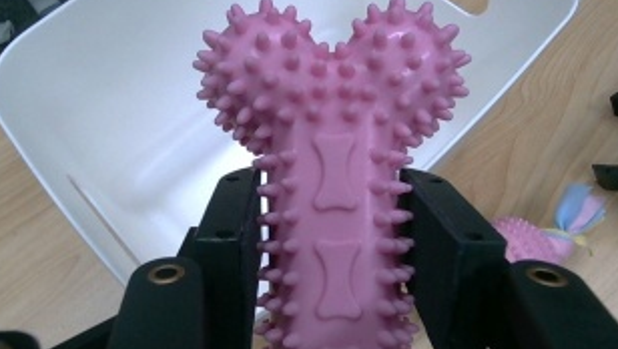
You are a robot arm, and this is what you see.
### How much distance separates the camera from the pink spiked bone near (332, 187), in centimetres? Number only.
7.6

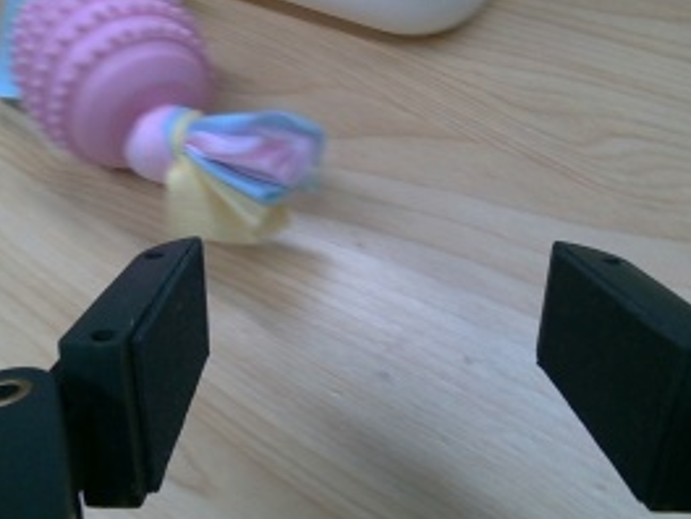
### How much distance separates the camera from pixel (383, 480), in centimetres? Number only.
14.2

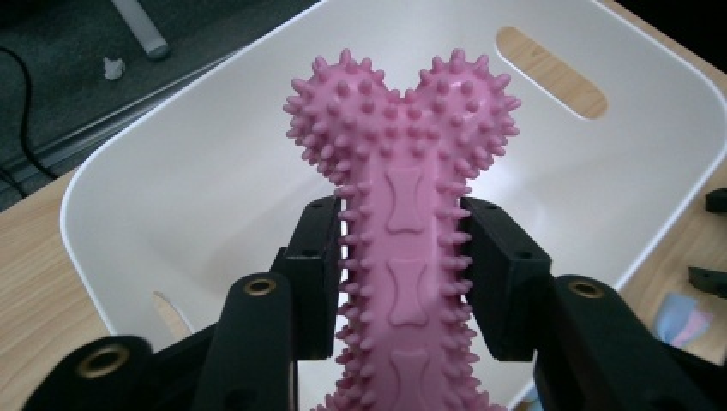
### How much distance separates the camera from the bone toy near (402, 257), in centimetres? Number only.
7.6

